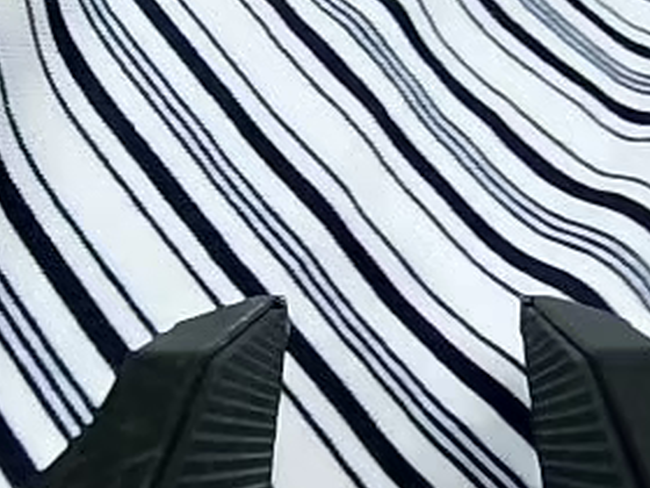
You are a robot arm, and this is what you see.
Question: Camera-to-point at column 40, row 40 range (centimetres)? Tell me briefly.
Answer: Estimated at 14.8 centimetres.

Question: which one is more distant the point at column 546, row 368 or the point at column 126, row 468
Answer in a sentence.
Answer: The point at column 546, row 368 is more distant.

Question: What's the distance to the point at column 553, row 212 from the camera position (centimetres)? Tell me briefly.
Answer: Around 13.3 centimetres.

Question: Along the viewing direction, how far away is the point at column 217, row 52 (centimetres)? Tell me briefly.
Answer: Looks like 15.1 centimetres.

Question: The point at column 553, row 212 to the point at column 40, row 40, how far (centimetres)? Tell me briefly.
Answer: roughly 10.6 centimetres

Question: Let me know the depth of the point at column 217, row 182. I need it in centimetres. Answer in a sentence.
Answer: It's roughly 13.8 centimetres from the lens.

